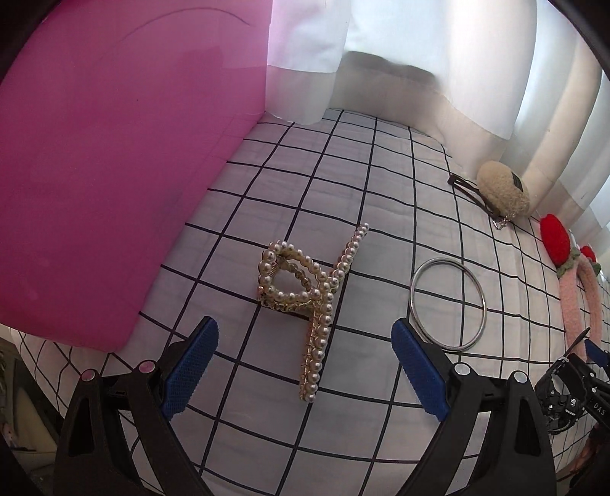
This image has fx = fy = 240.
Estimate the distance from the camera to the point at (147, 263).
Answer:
0.126 meters
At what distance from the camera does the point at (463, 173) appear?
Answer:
0.220 meters
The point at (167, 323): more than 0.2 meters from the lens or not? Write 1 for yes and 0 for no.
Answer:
0
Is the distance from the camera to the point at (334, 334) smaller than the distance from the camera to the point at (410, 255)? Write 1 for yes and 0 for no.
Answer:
1
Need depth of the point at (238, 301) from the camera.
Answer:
0.140 meters
